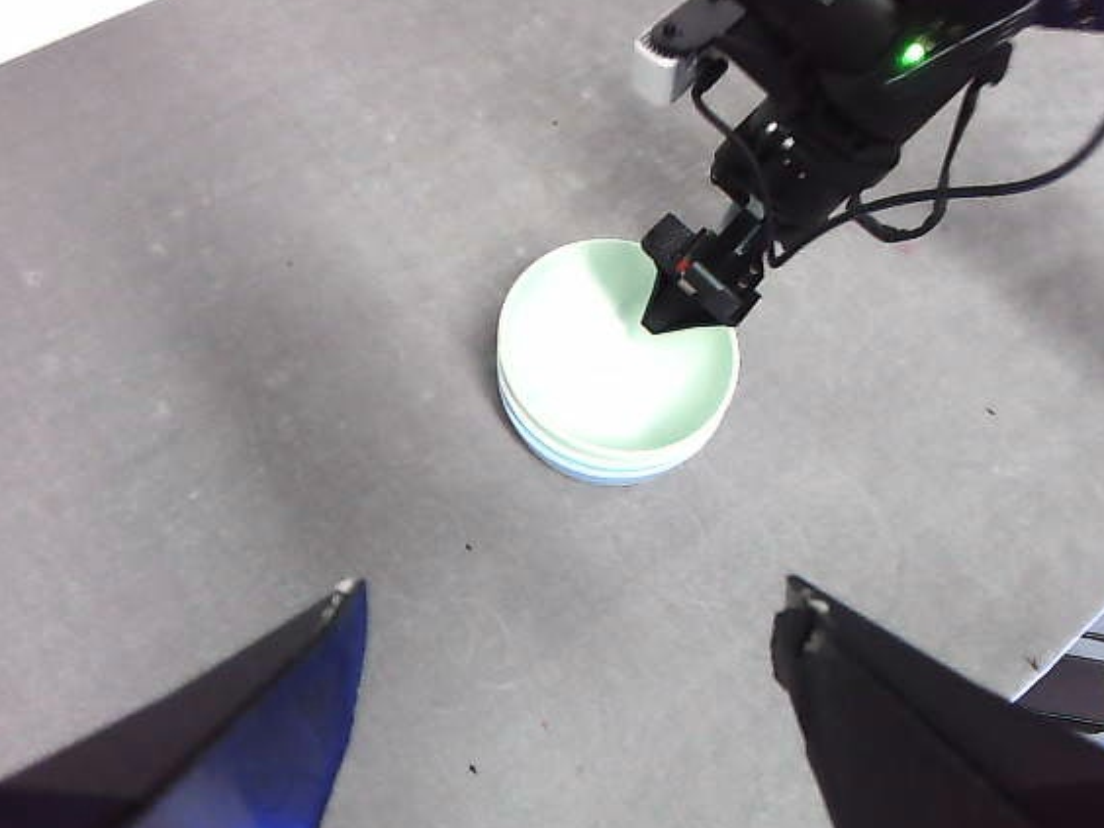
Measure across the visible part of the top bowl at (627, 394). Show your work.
Physical size ≈ 14.3 cm
Edges: (521, 274), (703, 441)
Size in the image = sqrt((703 - 521)^2 + (441 - 274)^2) = 247 px
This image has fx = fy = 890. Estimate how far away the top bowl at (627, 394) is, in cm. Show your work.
Depth = focal length * physical size / size in the image = 890 * 14.3 / 247 = 51.5 cm
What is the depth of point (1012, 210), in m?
0.670
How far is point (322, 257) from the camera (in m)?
0.618
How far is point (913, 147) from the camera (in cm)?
69.5
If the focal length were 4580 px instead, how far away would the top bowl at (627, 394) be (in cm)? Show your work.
Depth = focal length * physical size / size in the image = 4580 * 14.3 / 247 = 265.2 cm
